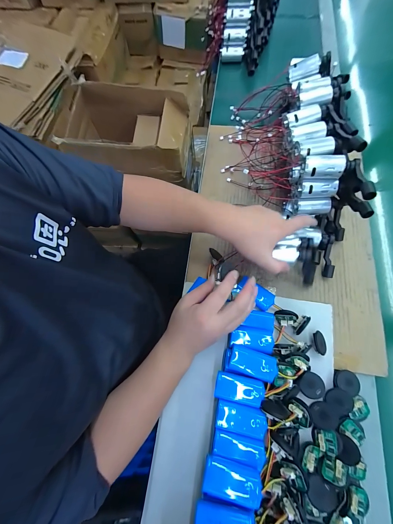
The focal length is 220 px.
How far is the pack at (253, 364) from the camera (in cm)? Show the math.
Edge pixels: (224, 356), (277, 371)
Real span ≈ 8.4 cm
Span in pixels = sqrt((277 - 224)^2 + (371 - 356)^2) = 55 px
Depth = focal length * real span / span in pixels = 220 * 8.4 / 55 = 33.6 cm
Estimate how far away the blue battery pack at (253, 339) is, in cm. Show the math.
Edge pixels: (228, 335), (274, 344)
Real span ≈ 7.5 cm
Span in pixels = sqrt((274 - 228)^2 + (344 - 335)^2) = 47 px
Depth = focal length * real span / span in pixels = 220 * 7.5 / 47 = 35.1 cm
